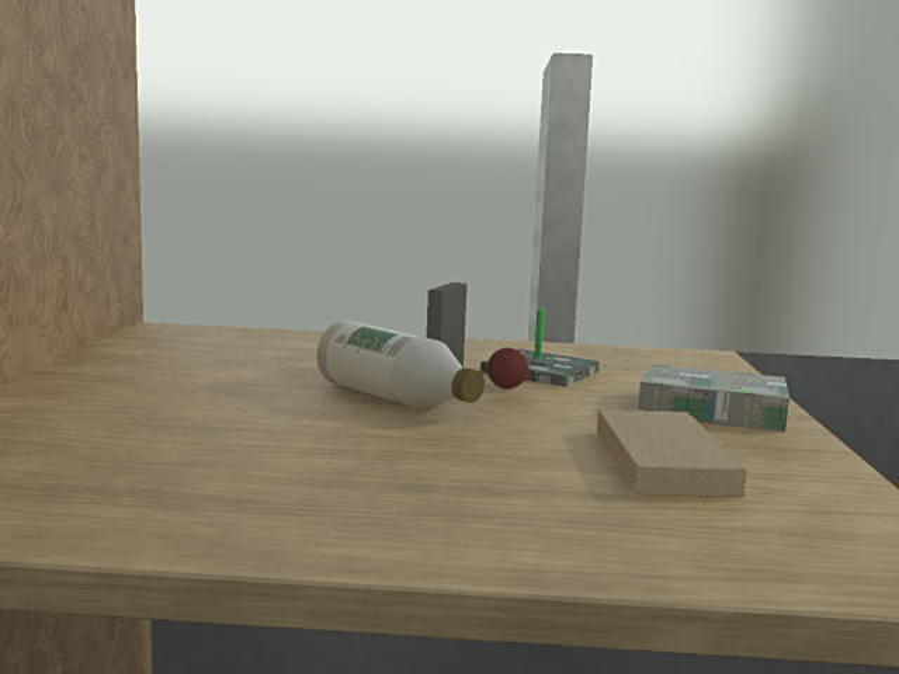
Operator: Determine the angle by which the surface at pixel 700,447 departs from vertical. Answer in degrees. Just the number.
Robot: 90
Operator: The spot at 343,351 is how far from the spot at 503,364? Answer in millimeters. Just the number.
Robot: 163
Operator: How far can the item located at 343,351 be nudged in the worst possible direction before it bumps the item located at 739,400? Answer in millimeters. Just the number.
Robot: 152
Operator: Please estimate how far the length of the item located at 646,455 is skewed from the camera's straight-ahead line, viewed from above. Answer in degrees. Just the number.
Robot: 2
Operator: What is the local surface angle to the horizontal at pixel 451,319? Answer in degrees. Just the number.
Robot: 90
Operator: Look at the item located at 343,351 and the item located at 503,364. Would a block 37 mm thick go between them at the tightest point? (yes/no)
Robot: yes
